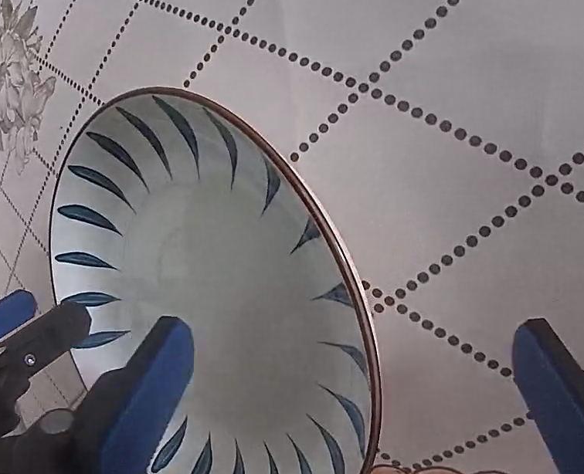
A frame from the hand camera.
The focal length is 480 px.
camera to the point at (500,468) distance pls
roughly 13.4 cm

How far away from the viewer does the point at (293,135) sit?
roughly 15.5 cm

Let me check the distance from the point at (293,135) to the point at (36,31).
roughly 22.0 cm

What's the depth of the point at (36,31) in this frame?
roughly 25.6 cm

From this vantage point, how far off is the point at (504,118)?
roughly 11.5 cm

Would the point at (375,296) be farther from the viewpoint than the point at (467,18)? Return a boolean.
true

Depth to the point at (398,311), please.
roughly 14.5 cm

Distance between the point at (467,18) and the point at (398,311) please
roughly 9.1 cm

